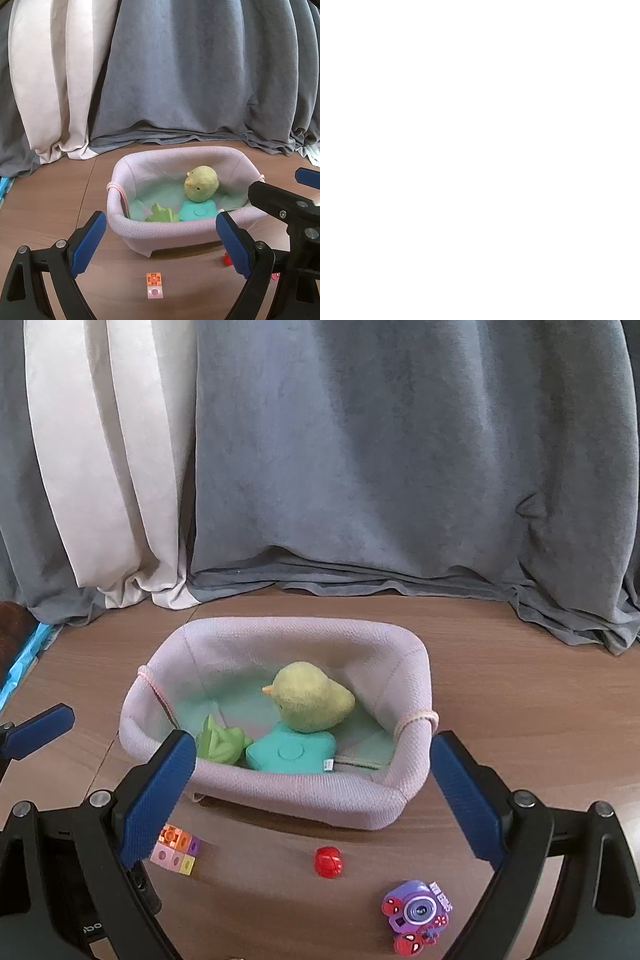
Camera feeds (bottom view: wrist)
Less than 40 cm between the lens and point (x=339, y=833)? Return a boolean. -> True
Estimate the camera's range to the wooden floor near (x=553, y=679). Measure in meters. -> About 0.318 m
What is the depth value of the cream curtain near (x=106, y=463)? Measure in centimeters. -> About 32.3 cm
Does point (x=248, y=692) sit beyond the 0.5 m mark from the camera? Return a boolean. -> False
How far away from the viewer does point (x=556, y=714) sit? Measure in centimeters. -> About 28.2 cm
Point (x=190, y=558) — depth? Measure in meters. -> About 0.503 m
